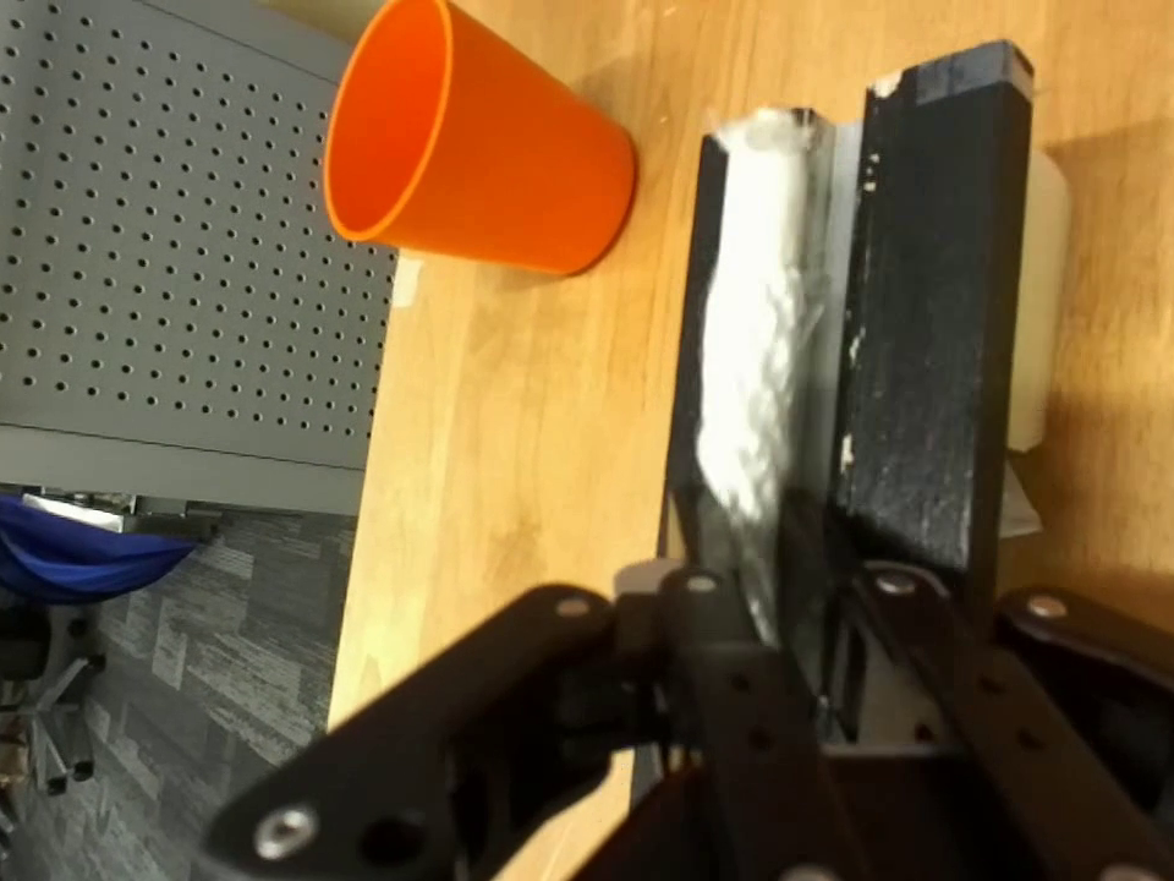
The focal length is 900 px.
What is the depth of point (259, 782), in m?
0.09
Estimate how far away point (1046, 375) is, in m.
0.19
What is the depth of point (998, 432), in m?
0.15
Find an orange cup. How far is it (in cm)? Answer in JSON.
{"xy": [476, 169], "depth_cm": 26.1}
